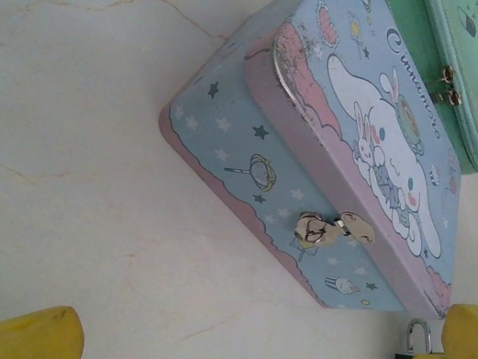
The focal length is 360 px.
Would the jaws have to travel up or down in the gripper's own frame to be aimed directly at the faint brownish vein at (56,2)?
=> Up
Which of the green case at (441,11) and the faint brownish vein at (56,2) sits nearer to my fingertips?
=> The faint brownish vein
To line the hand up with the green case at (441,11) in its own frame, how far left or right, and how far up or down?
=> 12.6 cm to the right, 7.6 cm up
